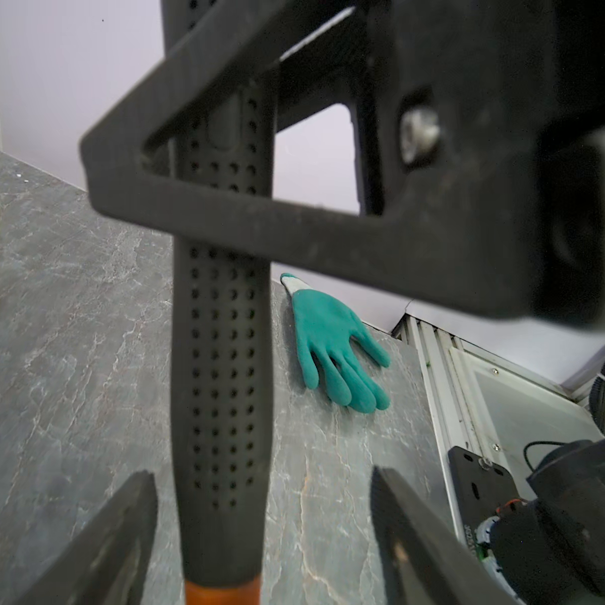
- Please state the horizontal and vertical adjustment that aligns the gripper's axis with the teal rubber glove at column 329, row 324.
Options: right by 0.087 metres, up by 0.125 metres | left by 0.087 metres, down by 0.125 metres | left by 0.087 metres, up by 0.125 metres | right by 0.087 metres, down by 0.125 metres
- right by 0.087 metres, down by 0.125 metres
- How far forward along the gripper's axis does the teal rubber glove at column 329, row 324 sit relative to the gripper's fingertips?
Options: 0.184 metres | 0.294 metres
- 0.294 metres
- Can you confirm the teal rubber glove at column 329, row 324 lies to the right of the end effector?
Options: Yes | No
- Yes
